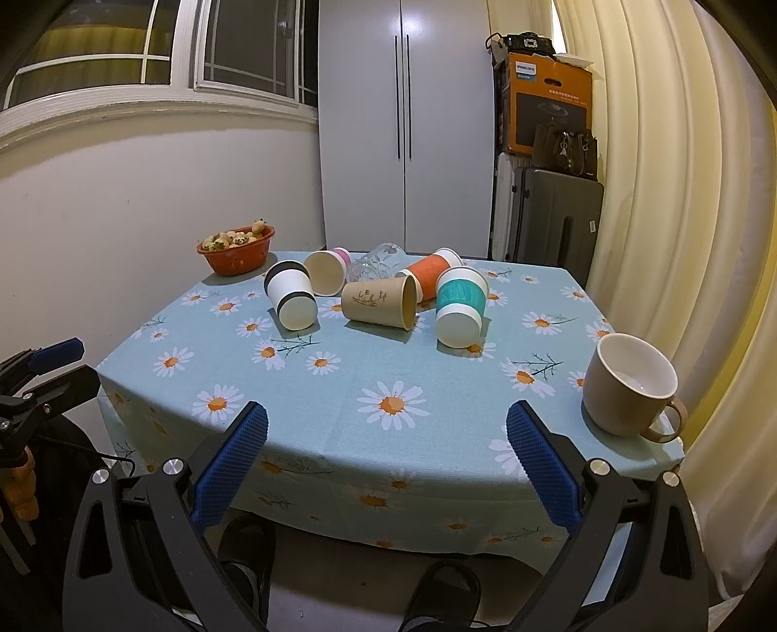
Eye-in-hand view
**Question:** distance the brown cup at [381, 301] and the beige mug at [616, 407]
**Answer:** 28.5 centimeters.

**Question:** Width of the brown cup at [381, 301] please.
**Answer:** 5.6 centimeters.

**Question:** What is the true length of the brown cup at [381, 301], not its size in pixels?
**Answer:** 10.0 centimeters.

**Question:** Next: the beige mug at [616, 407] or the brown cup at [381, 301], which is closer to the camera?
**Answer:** The beige mug.

